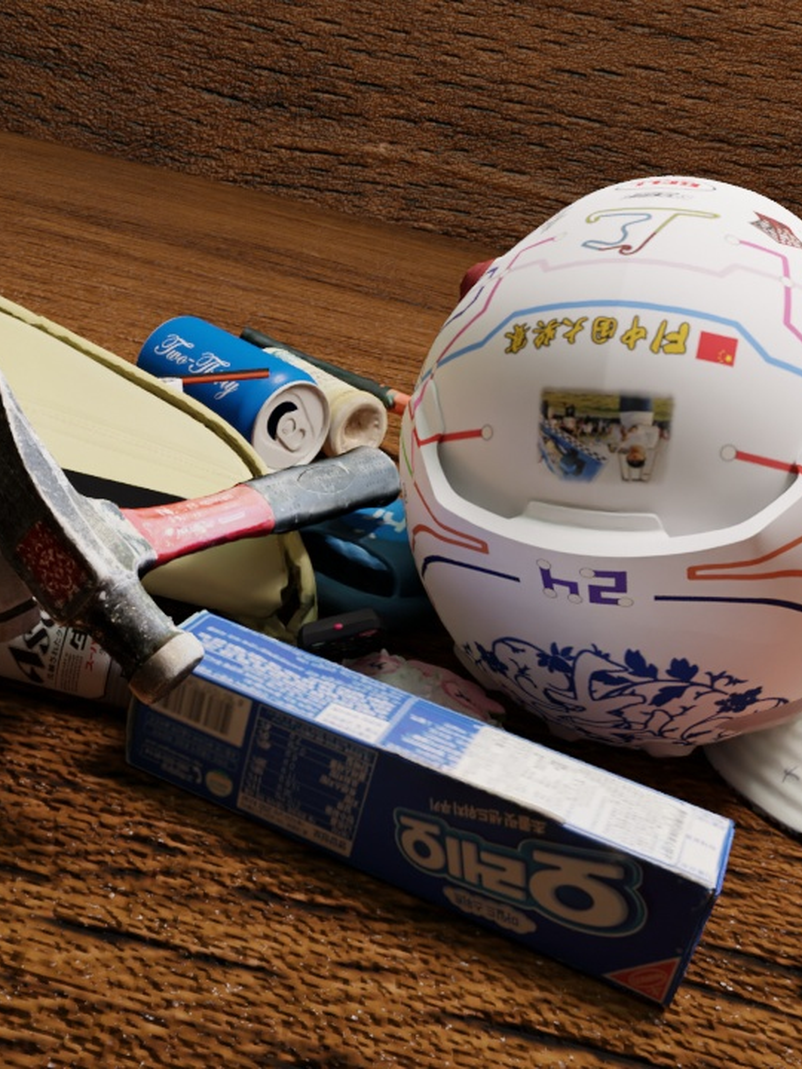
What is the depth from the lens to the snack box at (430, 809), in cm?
52.6
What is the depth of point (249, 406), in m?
0.944
